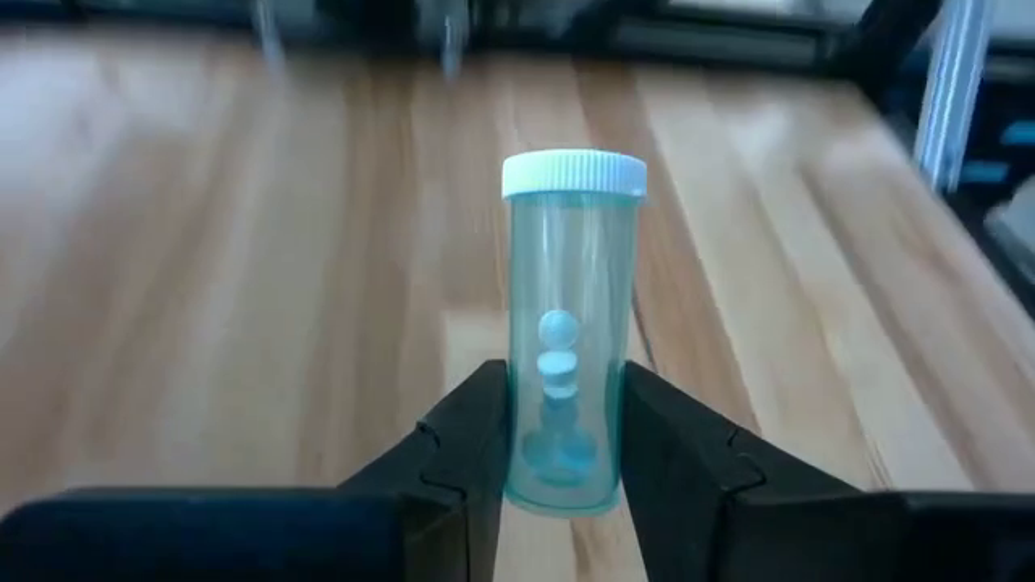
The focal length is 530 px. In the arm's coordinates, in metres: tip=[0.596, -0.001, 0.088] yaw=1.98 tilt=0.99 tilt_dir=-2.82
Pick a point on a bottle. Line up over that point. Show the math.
Bottle: pixel (573, 188)
Going straight down, the gripper lands at: (569, 386)
Offset right in the image ~ -0.006 m
Offset up in the image ~ 0.017 m
Image right, in the arm's axes = (cos(yaw), sin(yaw)) = (cos(1.98), sin(1.98)) = (-0.398, 0.917)
Image up, in the arm's axes = (-sin(yaw), cos(yaw)) = (-0.917, -0.398)
Move = offset right * image right + offset up * image up = -0.006 * (-0.398, 0.917) + 0.017 * (-0.917, -0.398) = (-0.013, -0.012) m
New position = tip + move = (0.596, -0.001) + (-0.013, -0.012) = (0.583, -0.013) m
Distance to move = sqrt((-0.013)**2 + (-0.012)**2) = 0.018 m
Lined up already (within 0.02 m)? 0.018 < 0.02, so yes
